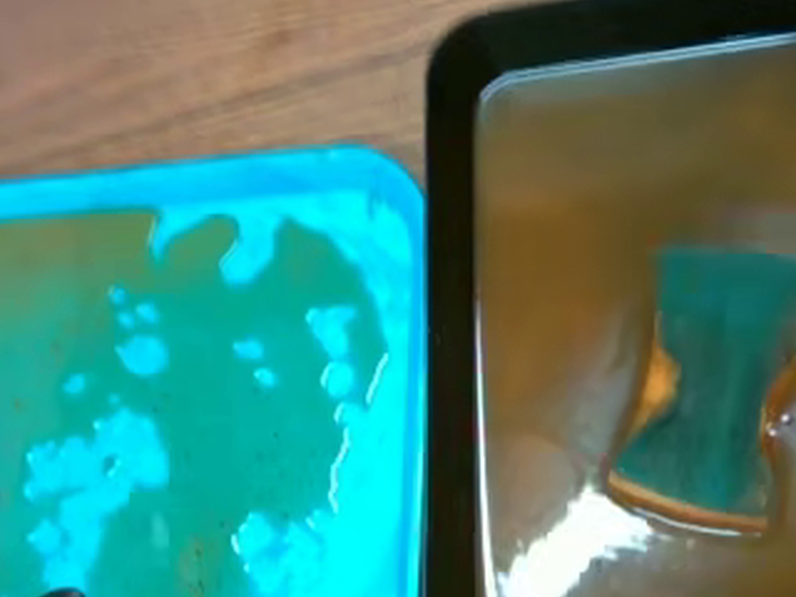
What is the length of the sponge at its widest or tallest, whichever is longer?
1. 4.6 cm 2. 9.4 cm 3. 38.3 cm 4. 19.0 cm
2
The sponge less wide than 2.4 cm?
1. No 2. Yes
1
What depth would a depth sensor at the camera report for the sponge?
1. 86.6 cm 2. 27.1 cm 3. 15.1 cm 4. 48.4 cm
2
